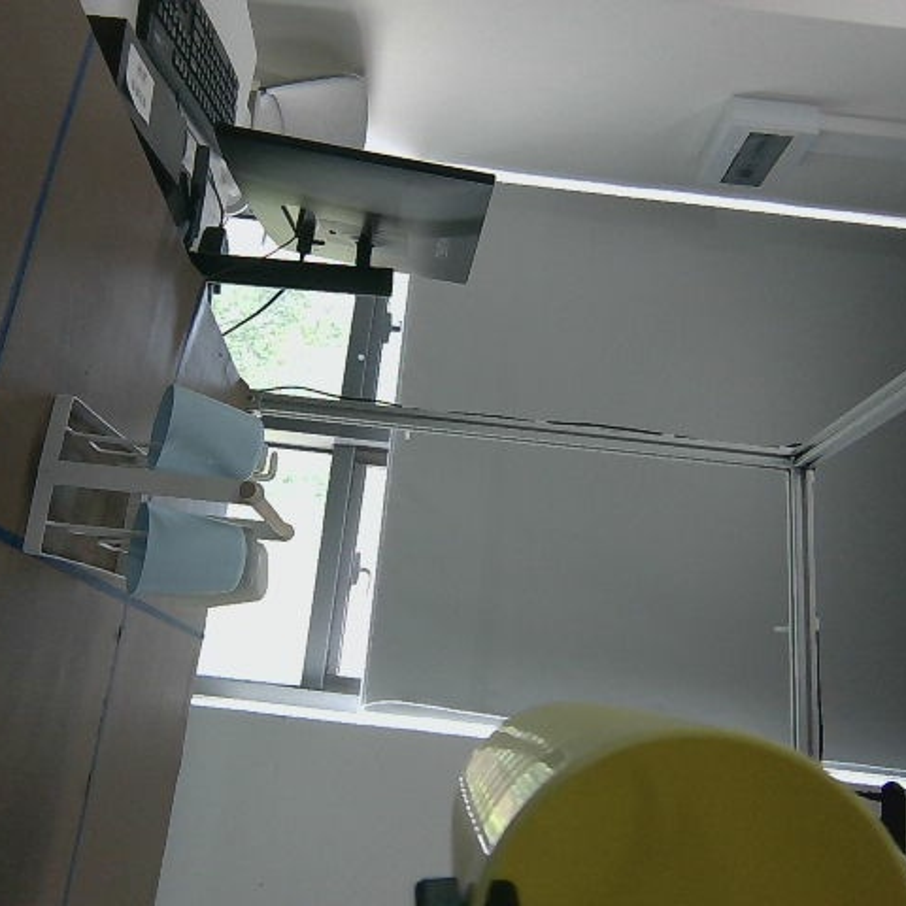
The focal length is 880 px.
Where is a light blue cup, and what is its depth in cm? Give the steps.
Pixel: (182, 552)
Opposite edges: (130, 545), (243, 565)
Size in the image = sqrt((243 - 130)**2 + (565 - 545)**2) = 115 px
Actual size ~ 9.5 cm
Distance = focal length * actual size / size in the image = 880 * 9.5 / 115 = 72.7 cm
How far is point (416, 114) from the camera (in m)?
2.651
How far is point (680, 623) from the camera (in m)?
2.523
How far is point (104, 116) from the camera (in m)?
0.746
